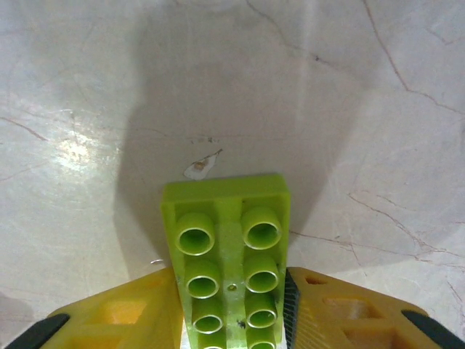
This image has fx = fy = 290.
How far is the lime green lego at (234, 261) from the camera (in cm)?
8.0
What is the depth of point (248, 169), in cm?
7.6
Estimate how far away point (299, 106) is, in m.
0.069
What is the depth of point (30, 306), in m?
0.093
